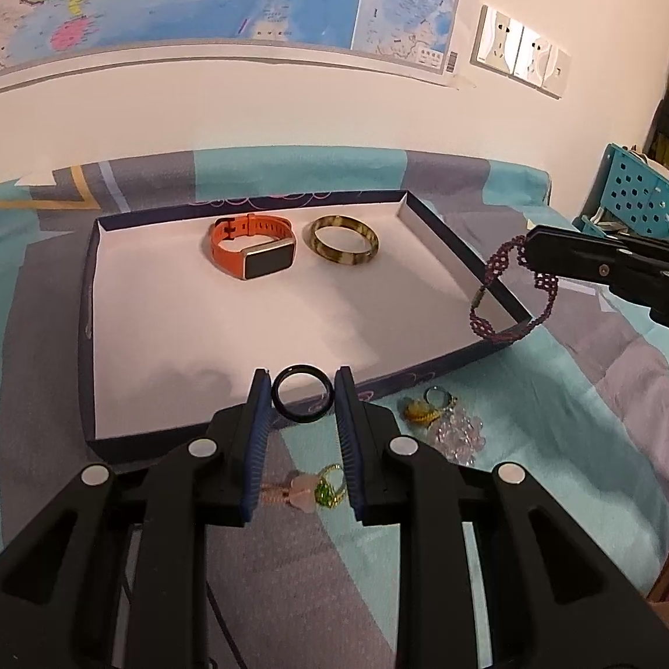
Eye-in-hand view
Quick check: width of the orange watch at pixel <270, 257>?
6.3 centimeters
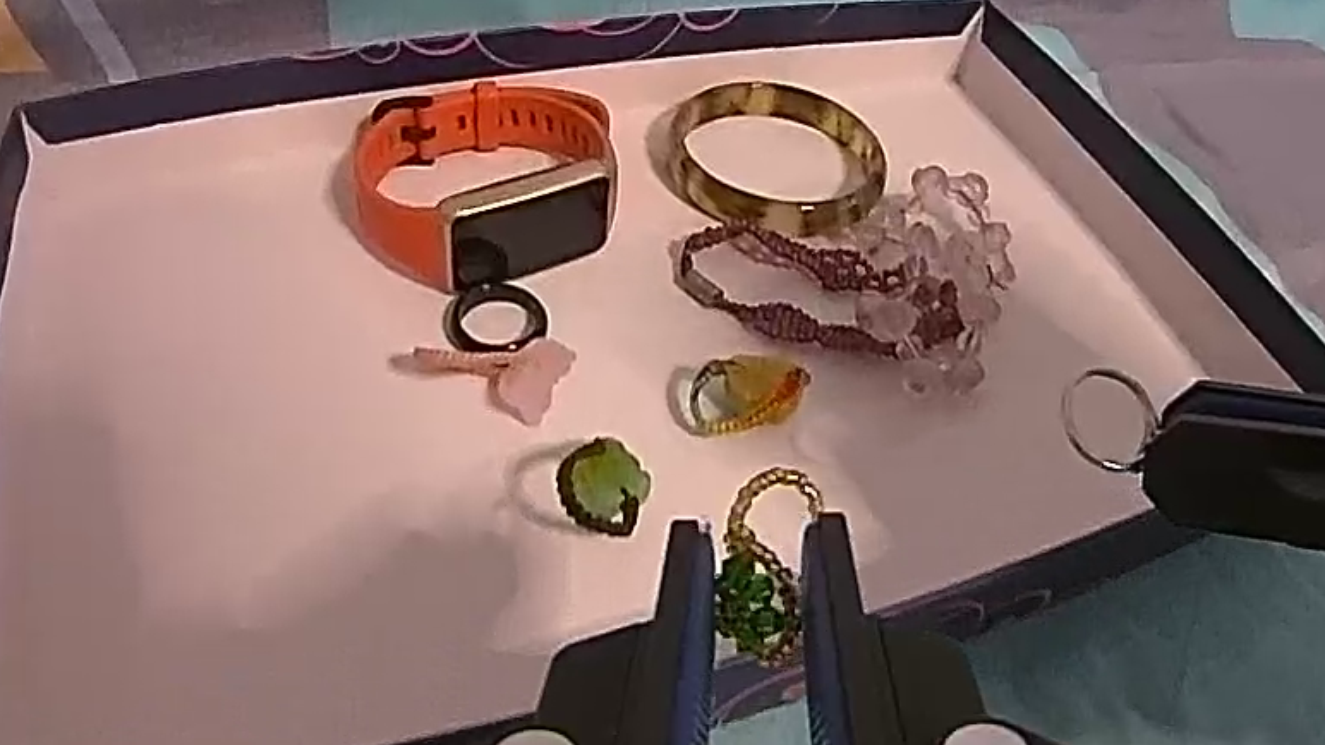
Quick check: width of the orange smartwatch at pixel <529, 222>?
6.2 centimeters
